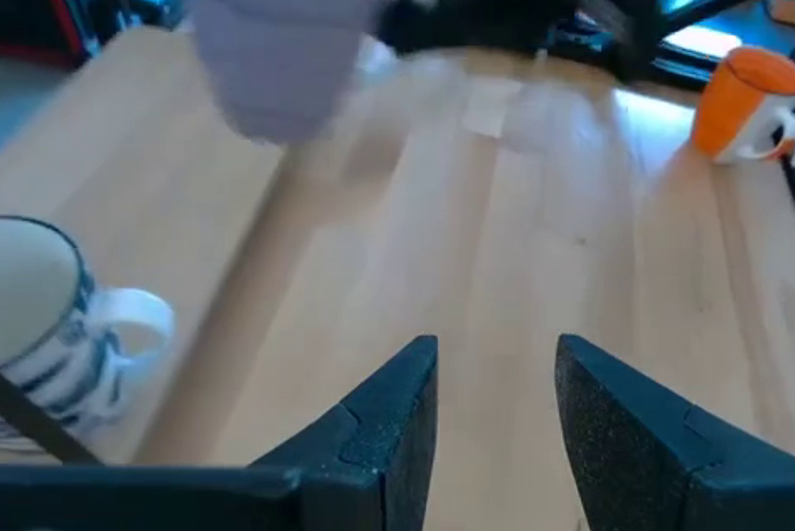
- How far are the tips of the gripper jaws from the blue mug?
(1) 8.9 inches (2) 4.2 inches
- 1
